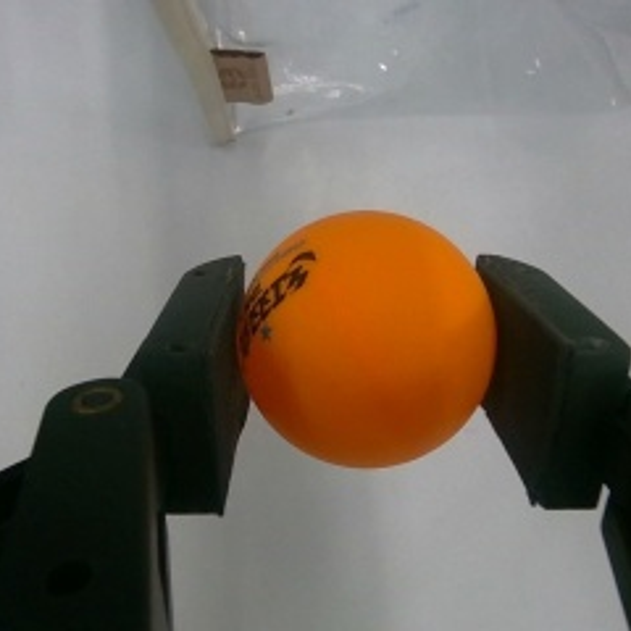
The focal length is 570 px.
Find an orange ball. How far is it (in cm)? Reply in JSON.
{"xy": [364, 348], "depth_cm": 8.0}
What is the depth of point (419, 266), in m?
0.083
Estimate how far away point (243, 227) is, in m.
0.236
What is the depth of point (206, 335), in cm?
7.7
